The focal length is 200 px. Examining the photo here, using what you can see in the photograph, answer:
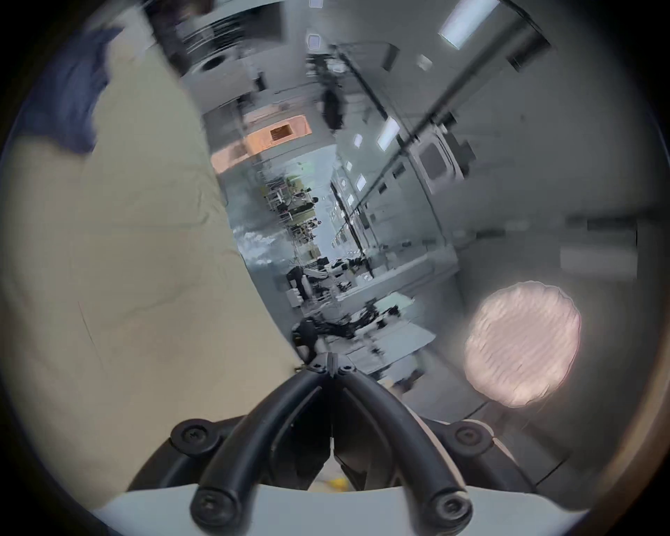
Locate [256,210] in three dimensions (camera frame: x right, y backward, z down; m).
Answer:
(-1.613, -3.742, -1.180)

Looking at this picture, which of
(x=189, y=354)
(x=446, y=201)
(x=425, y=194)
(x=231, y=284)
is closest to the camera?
(x=189, y=354)

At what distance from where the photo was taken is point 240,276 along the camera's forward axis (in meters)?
0.770

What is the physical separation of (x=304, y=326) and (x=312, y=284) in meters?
1.760

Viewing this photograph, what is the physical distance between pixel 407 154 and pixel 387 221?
3715 millimetres

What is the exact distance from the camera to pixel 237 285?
0.707m

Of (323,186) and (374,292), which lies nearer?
(374,292)

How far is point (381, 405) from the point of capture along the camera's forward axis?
63 mm

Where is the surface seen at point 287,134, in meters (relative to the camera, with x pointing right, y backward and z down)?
(-1.707, -5.957, -4.795)

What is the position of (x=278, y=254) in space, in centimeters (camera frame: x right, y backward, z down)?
(-123.8, -421.7, -30.1)

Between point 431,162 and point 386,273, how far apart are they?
3922 mm

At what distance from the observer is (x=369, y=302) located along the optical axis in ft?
19.393

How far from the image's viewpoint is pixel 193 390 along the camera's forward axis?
0.272 m

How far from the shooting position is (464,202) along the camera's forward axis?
4432 mm

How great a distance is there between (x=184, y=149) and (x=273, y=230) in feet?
13.955

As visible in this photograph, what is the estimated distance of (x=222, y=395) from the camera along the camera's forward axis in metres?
0.340

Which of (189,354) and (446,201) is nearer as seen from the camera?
(189,354)

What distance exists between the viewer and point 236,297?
0.657 meters

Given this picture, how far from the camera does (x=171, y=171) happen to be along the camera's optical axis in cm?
44.0

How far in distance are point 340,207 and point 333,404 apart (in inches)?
302.45

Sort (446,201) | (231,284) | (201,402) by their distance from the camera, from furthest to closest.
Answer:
(446,201)
(231,284)
(201,402)

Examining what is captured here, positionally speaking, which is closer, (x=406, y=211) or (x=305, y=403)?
(x=305, y=403)

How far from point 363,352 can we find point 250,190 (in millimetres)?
3949
